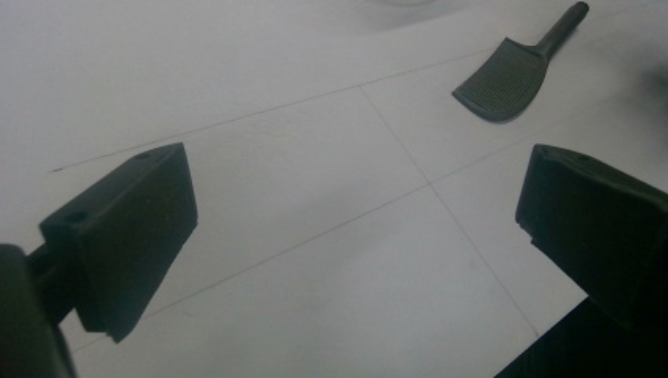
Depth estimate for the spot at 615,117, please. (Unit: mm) 307
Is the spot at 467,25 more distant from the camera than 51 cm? Nope.
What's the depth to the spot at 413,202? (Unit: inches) 8.6
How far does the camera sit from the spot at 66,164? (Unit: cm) 18.3
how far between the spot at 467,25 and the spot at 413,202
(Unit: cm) 21.3
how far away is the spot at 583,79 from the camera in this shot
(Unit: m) 0.325
